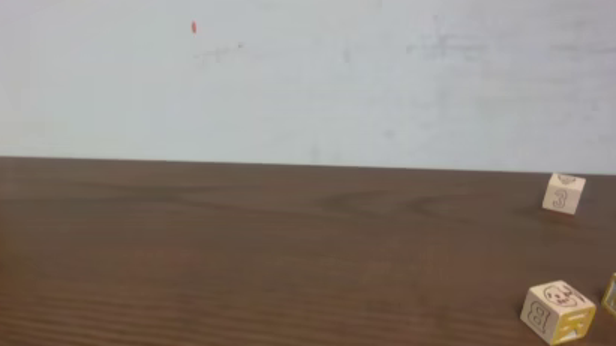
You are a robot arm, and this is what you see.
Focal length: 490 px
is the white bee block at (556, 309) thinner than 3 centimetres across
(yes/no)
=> No
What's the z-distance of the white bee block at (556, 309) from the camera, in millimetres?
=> About 323 millimetres.
